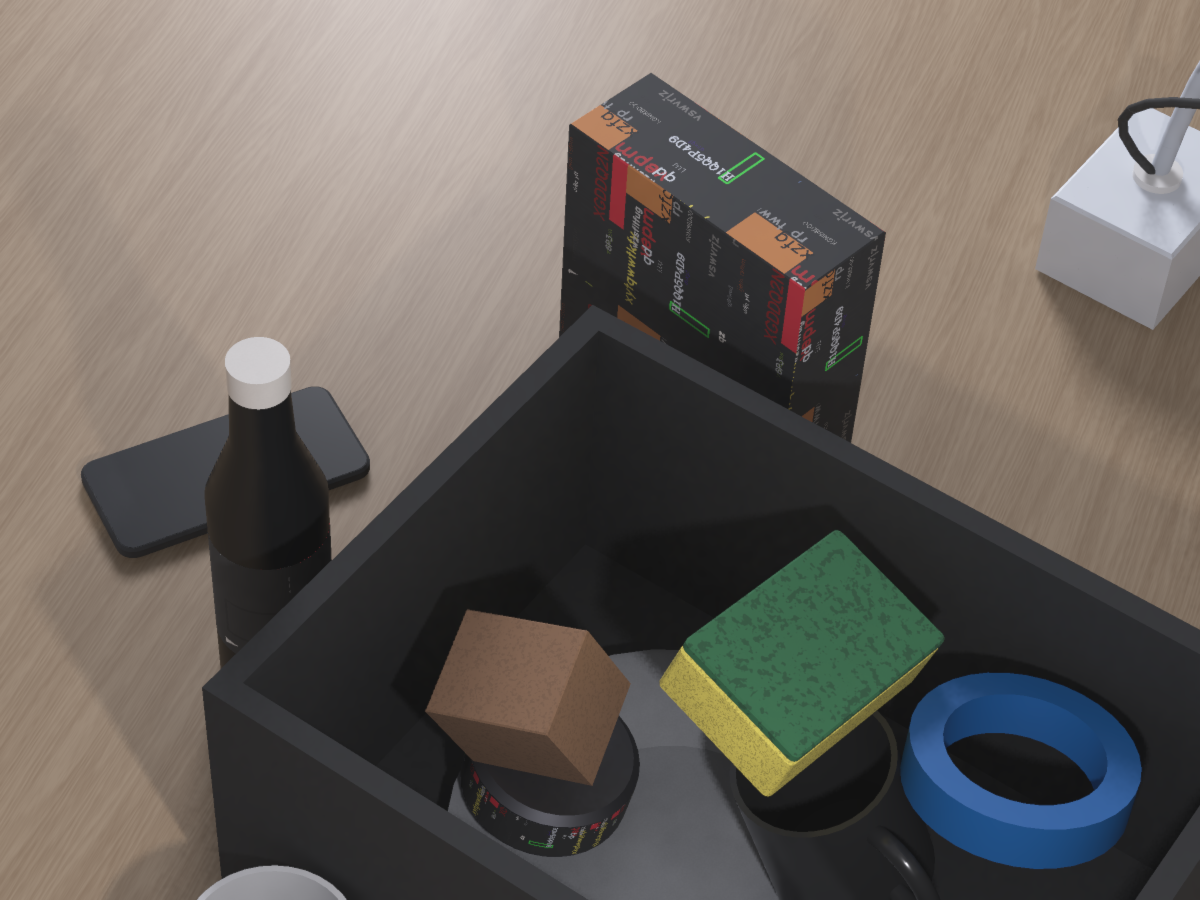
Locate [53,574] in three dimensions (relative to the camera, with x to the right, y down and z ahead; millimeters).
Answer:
(-292, 66, 1503)

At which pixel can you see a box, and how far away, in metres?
(719, 251), 1.428 metres

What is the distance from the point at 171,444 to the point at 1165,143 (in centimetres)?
60.0

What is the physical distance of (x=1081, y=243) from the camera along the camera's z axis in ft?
5.420

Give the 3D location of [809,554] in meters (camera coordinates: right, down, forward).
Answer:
(0.098, 0.049, 1.313)

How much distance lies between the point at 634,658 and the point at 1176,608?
30.2 cm

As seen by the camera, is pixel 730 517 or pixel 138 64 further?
pixel 138 64

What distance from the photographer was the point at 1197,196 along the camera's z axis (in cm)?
164.9

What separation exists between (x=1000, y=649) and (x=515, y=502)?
0.828ft

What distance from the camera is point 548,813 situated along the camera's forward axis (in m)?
1.352

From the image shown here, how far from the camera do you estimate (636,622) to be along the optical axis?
1.495m

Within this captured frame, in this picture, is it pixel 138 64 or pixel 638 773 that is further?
pixel 138 64

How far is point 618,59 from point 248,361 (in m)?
0.574

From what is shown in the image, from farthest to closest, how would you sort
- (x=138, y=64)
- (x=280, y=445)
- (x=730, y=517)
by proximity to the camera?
1. (x=138, y=64)
2. (x=730, y=517)
3. (x=280, y=445)

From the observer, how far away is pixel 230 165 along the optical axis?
172.1cm

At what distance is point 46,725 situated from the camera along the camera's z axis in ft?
4.717

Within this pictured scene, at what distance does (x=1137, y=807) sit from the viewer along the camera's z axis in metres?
1.382

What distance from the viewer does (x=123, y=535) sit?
151.2 cm
